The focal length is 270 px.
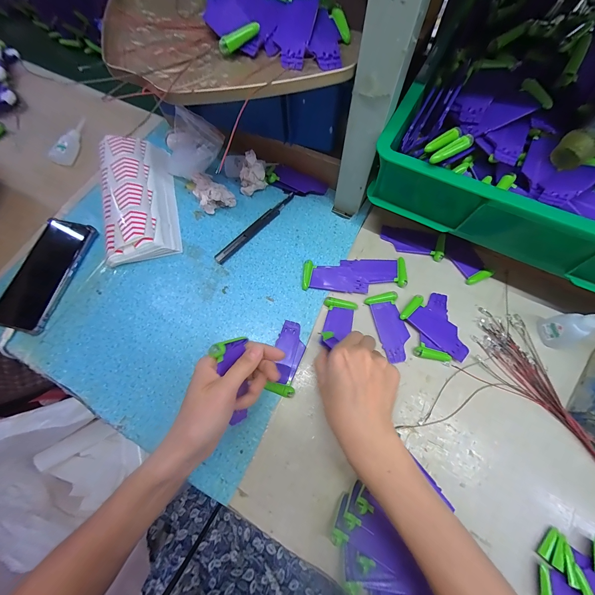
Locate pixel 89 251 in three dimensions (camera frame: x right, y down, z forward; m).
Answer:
(-0.309, -0.068, 0.401)

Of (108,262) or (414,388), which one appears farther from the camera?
(108,262)

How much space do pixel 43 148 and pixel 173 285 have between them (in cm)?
36.8

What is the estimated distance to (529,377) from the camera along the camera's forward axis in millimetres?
326

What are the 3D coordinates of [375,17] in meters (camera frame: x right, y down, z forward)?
(0.062, -0.224, 0.215)

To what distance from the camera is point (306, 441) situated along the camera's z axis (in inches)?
12.29

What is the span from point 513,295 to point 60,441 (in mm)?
821

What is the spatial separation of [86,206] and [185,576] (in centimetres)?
54.2

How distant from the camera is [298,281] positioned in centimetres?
38.3

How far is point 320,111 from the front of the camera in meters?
0.327

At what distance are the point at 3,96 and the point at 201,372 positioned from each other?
677mm

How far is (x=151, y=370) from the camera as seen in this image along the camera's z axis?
1.122ft

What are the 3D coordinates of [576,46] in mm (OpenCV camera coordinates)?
(283, -254, 273)

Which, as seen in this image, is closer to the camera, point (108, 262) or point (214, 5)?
point (214, 5)

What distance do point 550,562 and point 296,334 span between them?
33.5 centimetres

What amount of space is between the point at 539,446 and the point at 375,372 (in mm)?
220

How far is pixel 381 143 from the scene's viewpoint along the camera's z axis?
28.7 cm

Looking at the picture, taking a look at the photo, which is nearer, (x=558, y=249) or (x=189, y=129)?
(x=558, y=249)

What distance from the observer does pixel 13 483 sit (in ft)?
1.550

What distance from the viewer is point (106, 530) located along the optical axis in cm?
22.4

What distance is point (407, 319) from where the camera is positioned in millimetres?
350
